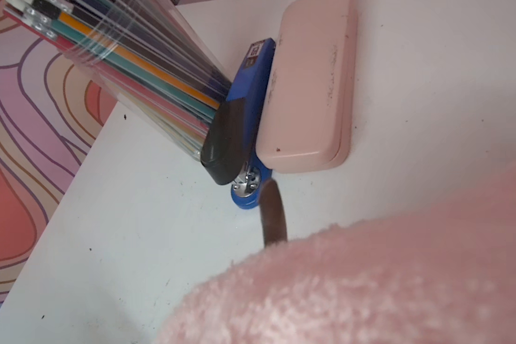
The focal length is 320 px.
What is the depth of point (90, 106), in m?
0.527
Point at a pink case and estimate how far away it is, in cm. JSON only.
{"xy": [313, 78], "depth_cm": 25.2}
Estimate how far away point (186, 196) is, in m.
0.327
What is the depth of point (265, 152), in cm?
25.1
